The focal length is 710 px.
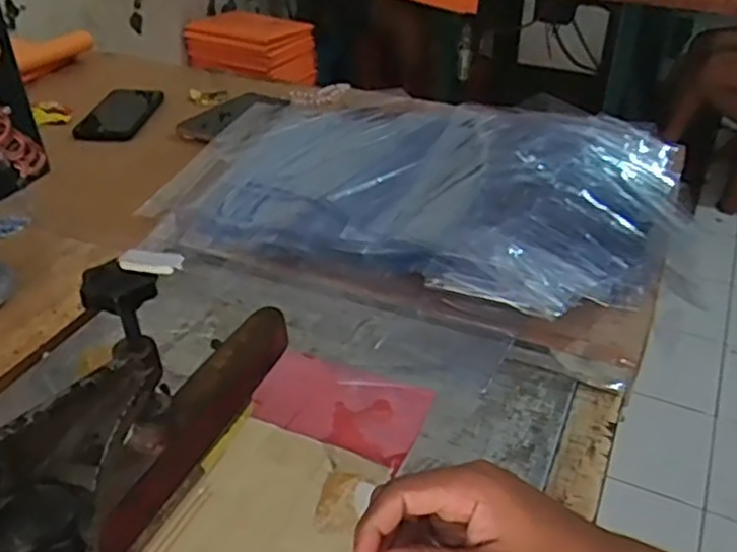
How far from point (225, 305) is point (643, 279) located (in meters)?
0.379

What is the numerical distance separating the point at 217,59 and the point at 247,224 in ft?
6.072

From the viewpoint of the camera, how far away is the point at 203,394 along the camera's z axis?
0.423m

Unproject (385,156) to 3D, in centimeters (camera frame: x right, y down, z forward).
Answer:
(1.9, -13.7, 81.1)

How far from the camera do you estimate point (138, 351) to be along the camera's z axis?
14.00 inches

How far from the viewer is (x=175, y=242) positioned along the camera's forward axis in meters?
0.703

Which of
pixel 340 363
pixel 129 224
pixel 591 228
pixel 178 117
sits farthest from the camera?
pixel 178 117

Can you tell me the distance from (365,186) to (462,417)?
28.7cm

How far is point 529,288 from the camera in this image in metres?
0.592

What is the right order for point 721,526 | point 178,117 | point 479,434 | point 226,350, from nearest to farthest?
1. point 226,350
2. point 479,434
3. point 178,117
4. point 721,526

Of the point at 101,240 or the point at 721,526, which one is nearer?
the point at 101,240

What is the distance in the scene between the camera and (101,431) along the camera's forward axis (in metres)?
0.328

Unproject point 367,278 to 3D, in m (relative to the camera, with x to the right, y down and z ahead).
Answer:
(0.000, 0.002, 0.645)

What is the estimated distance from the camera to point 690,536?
1.604 m

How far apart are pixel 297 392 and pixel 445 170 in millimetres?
344

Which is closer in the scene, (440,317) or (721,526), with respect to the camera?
(440,317)

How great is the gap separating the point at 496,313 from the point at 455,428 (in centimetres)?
13.4

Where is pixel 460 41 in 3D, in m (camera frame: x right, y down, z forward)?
(0.341, -0.872, 2.620)

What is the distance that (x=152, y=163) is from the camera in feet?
2.900

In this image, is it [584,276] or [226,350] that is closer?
[226,350]

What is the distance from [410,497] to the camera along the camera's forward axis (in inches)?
14.51

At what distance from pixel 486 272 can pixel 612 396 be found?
0.469ft

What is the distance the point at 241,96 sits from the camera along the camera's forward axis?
3.372 ft
